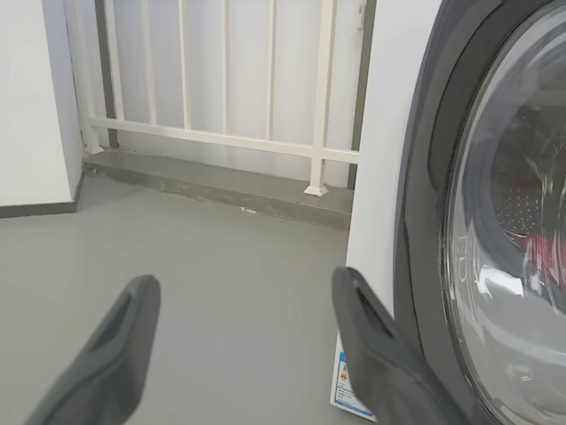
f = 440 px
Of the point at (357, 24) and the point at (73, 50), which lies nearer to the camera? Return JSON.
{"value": "point at (357, 24)"}
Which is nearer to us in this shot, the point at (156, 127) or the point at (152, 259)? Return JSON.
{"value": "point at (152, 259)"}
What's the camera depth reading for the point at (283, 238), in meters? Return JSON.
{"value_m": 1.31}
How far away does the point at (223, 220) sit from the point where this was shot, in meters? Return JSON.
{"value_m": 1.42}
